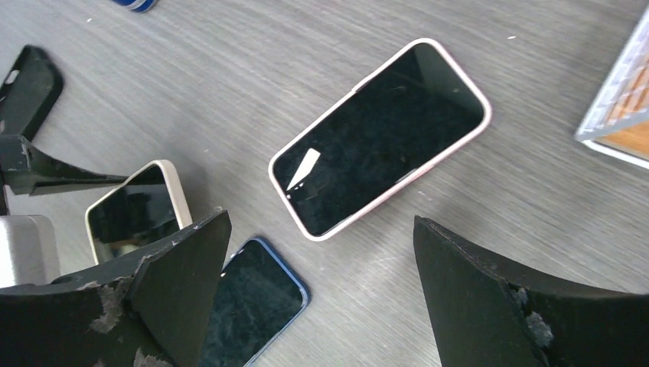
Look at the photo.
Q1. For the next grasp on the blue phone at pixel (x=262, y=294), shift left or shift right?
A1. left

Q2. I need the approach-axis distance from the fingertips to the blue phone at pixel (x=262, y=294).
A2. roughly 0.7 in

